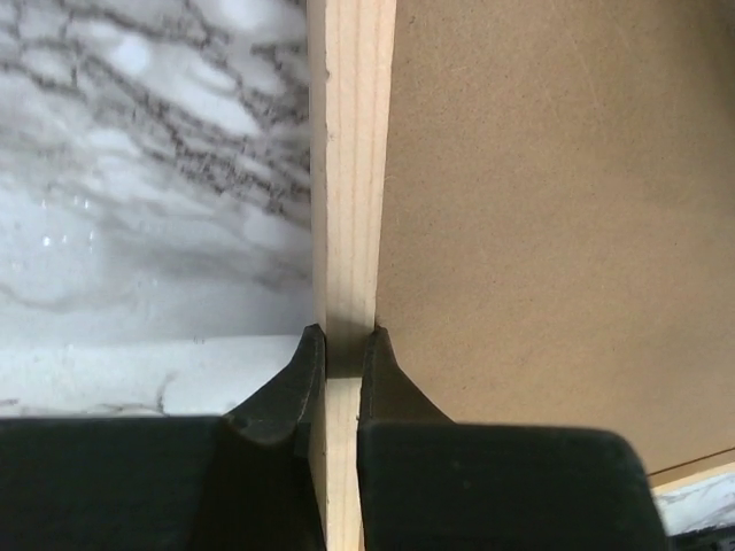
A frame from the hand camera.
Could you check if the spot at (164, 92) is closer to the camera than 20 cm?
Yes.
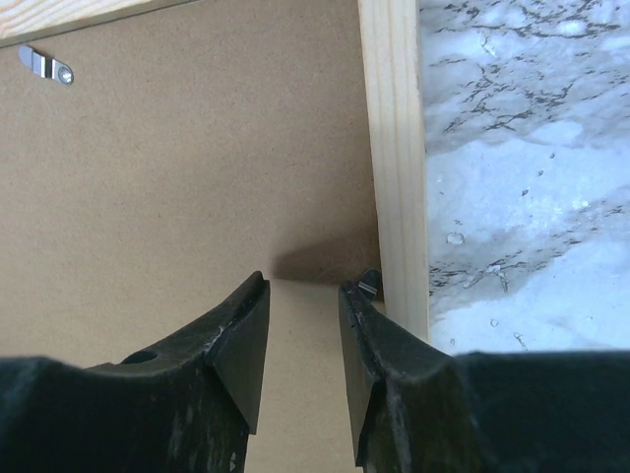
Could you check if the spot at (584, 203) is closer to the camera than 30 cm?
Yes.
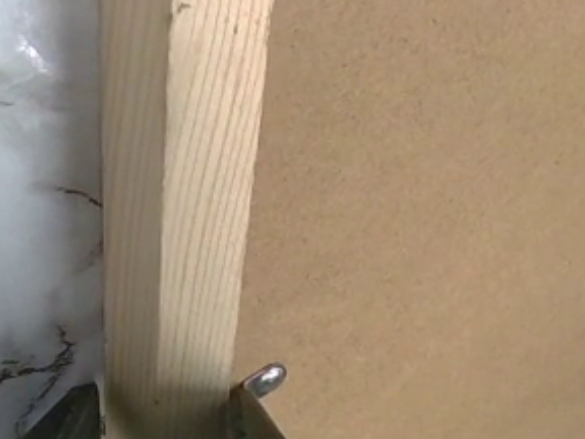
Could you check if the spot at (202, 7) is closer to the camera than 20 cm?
Yes.
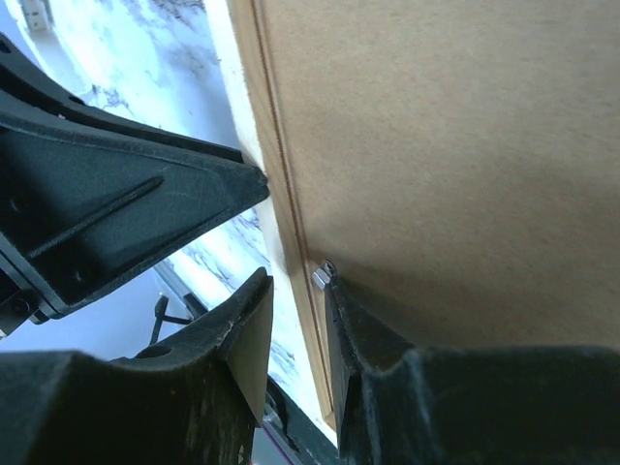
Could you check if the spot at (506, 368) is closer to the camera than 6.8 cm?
Yes.
